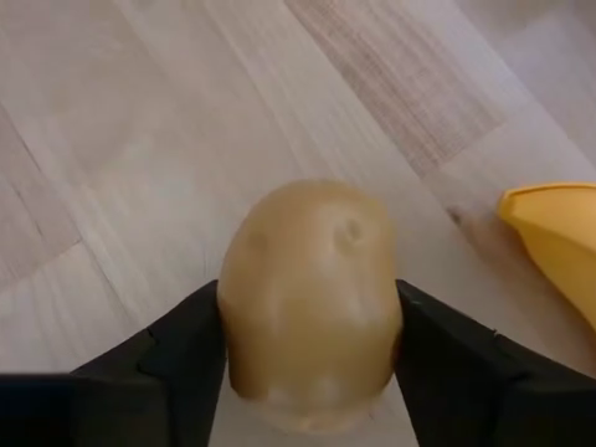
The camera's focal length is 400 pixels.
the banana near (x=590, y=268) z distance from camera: 10.1 cm
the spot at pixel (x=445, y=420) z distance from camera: 7.5 cm
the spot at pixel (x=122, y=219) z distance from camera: 11.6 cm
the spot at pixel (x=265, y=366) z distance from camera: 8.0 cm
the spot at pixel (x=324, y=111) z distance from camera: 12.6 cm
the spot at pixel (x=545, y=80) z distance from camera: 13.2 cm
